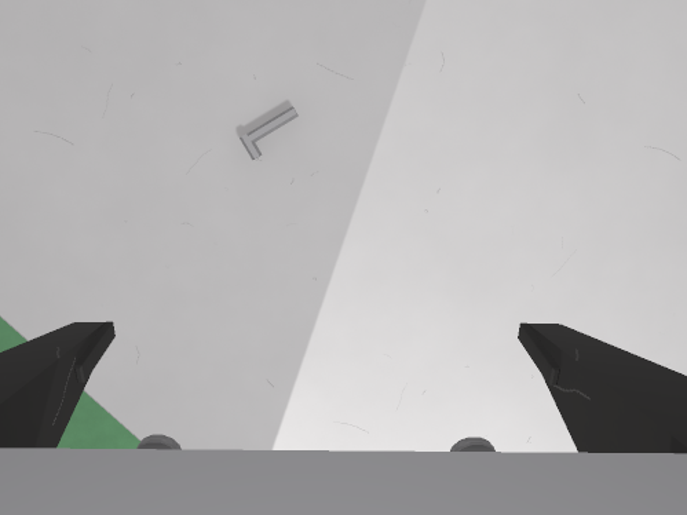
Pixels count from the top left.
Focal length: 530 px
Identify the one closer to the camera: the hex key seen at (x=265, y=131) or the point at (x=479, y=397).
the hex key seen at (x=265, y=131)
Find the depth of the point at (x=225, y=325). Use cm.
33.7 cm
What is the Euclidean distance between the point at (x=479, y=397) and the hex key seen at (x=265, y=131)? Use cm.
22.4 cm
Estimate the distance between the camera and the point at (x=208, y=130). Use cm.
31.3 cm
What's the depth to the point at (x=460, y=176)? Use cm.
33.3 cm
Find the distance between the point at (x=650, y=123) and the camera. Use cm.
33.8 cm
